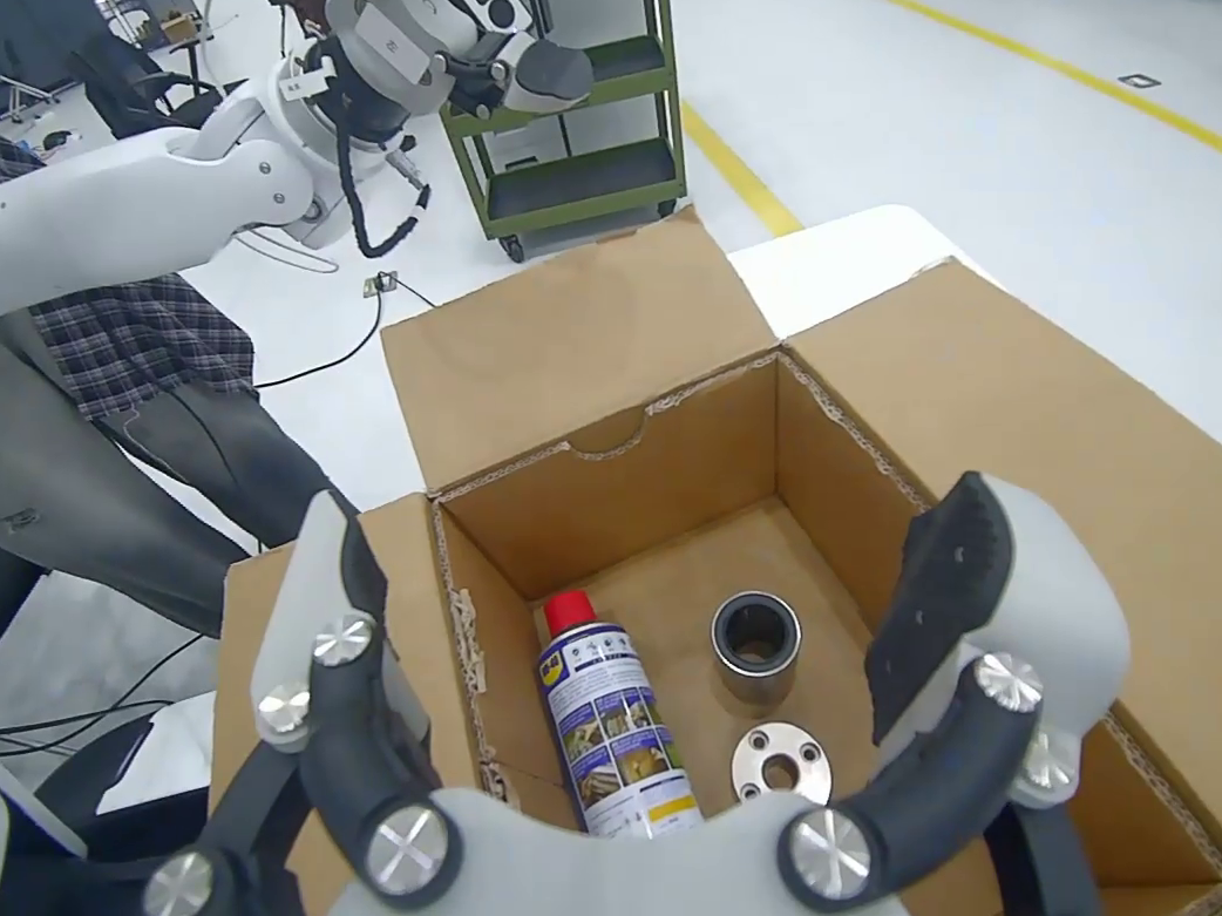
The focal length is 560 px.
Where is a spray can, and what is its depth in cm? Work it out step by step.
Pixel: (630, 782)
Endpoints: (557, 737), (655, 699)
Apparent size = √((655 − 557)² + (737 − 699)²) = 105 px
True size ≈ 6.0 cm
Distance from the camera = focal length × true size ÷ apparent size = 560 × 6.0 ÷ 105 = 32.0 cm
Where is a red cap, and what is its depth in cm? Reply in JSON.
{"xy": [572, 610], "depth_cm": 37.9}
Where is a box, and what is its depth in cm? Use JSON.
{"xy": [613, 429], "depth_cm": 34.3}
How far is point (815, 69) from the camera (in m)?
2.36
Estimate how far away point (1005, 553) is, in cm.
7.9
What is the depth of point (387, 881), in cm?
5.4
